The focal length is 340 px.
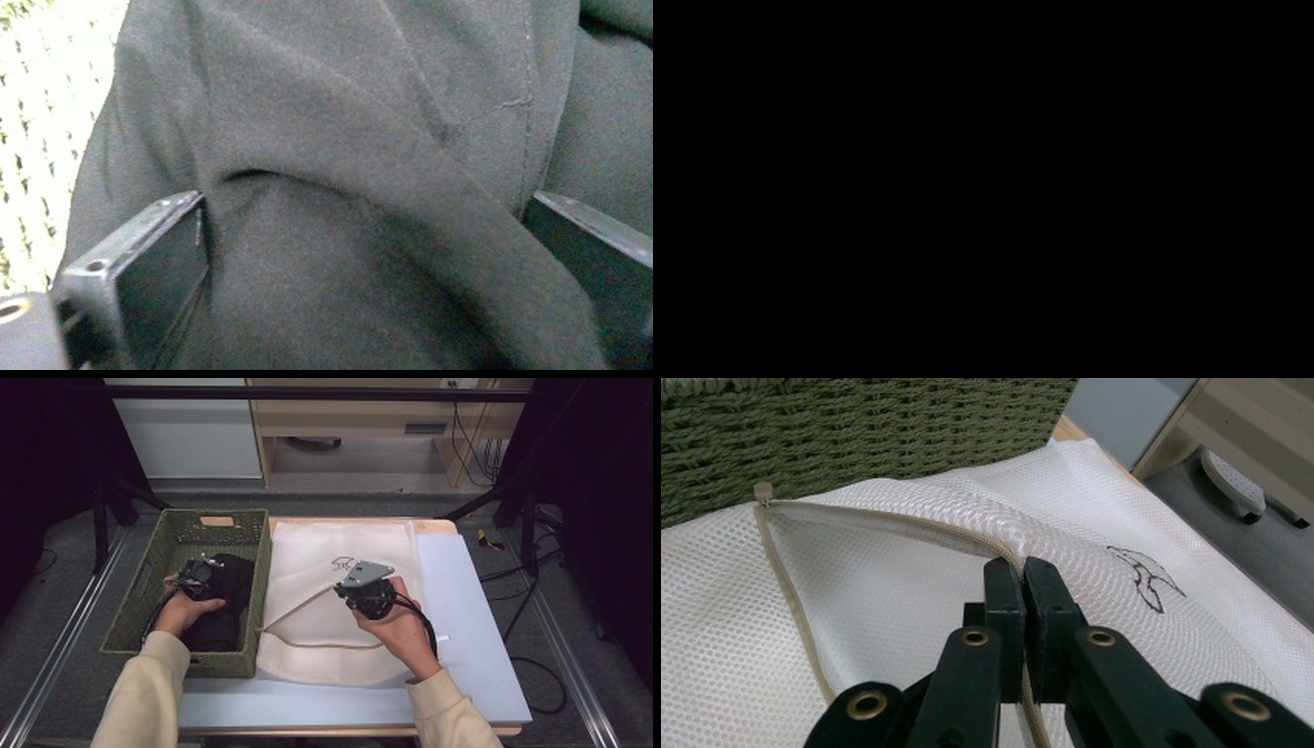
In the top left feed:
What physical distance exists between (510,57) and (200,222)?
110 millimetres

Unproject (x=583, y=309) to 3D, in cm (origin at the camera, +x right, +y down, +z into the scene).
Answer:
(5.8, 2.8, 7.5)

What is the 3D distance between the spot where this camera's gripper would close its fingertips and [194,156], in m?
0.059

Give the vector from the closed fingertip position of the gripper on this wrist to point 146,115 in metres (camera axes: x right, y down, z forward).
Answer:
(-0.077, -0.033, 0.011)

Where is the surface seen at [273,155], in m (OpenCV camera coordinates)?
(-0.015, -0.009, 0.096)

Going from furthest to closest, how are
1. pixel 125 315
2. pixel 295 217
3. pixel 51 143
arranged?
pixel 51 143, pixel 295 217, pixel 125 315

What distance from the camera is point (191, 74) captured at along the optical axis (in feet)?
0.388

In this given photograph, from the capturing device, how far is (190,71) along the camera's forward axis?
0.119 m

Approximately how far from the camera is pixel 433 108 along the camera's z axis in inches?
4.02

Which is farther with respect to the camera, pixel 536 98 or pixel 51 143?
pixel 51 143

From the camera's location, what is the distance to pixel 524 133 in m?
0.103

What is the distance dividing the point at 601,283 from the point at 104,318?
10.3 cm

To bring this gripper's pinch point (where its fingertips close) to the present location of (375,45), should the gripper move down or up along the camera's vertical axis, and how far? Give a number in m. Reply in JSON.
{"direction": "up", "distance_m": 0.050}

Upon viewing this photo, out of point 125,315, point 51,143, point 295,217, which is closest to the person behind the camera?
point 125,315

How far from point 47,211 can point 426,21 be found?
165 millimetres

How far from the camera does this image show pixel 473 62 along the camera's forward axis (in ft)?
0.355

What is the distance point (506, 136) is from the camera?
103mm

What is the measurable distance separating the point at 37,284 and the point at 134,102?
8.4 cm

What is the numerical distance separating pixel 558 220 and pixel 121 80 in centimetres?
15.3

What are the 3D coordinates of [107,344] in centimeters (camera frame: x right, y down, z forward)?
(-4.1, 3.0, 6.2)

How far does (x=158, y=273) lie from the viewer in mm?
75

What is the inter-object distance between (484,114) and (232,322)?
0.319 ft

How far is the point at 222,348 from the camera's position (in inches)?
3.54

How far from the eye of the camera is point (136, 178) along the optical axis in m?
0.122

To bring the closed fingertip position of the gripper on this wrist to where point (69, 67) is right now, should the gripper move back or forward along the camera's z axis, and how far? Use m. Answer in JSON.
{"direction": "forward", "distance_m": 0.039}

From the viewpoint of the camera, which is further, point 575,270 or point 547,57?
point 547,57
